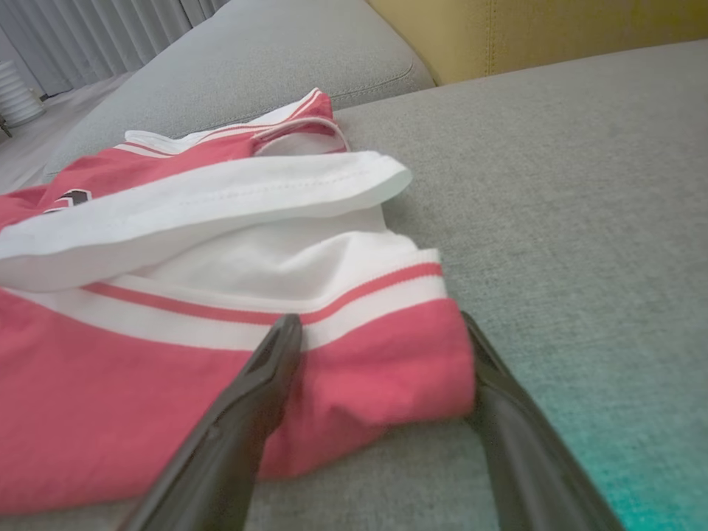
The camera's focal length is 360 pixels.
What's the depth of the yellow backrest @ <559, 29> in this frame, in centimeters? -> 36.1 cm or so.
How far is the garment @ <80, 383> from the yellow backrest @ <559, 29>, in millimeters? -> Estimated: 465 mm.
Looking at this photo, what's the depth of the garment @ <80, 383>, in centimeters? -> The camera is 10.0 cm from the garment @ <80, 383>.
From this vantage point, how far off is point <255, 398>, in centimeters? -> 7.6 cm.
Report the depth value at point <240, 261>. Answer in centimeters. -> Depth: 11.2 cm.
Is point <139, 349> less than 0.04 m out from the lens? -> no
